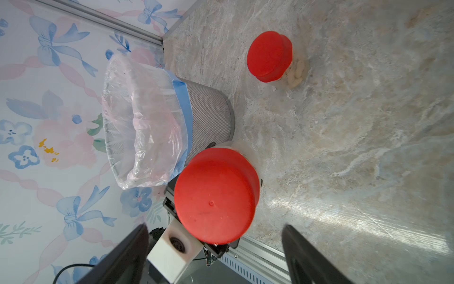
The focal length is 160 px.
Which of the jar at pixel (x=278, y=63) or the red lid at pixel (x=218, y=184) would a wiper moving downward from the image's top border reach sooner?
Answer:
the jar
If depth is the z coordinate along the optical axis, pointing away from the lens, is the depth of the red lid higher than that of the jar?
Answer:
no
